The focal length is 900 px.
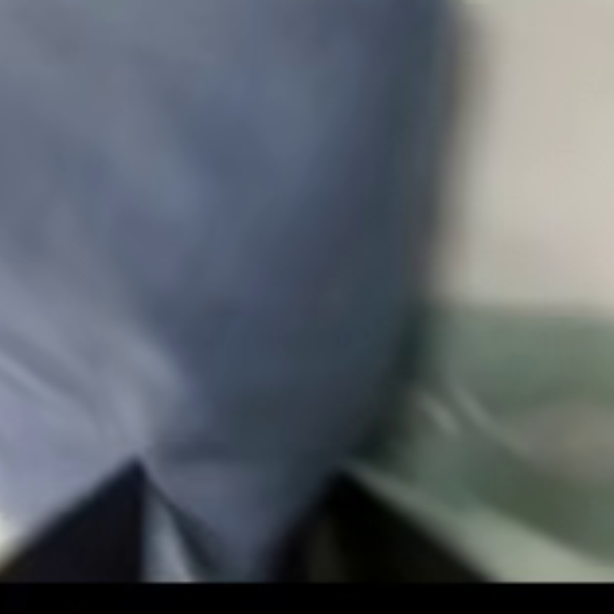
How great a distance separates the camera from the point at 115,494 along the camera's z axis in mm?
161

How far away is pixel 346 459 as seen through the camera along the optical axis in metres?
0.155

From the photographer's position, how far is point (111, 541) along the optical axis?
0.143m

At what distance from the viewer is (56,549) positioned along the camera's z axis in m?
0.136
